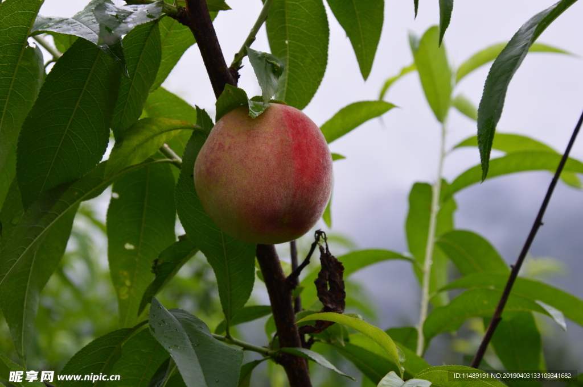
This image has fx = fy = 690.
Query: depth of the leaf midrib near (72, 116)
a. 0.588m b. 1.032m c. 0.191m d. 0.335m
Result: d
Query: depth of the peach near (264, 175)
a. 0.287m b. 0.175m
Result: a
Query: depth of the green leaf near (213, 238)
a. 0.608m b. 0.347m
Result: b
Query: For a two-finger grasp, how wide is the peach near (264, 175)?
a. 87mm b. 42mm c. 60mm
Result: c
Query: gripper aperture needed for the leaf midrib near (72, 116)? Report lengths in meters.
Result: 0.002m.
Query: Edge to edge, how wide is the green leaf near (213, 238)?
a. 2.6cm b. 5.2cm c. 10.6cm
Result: a
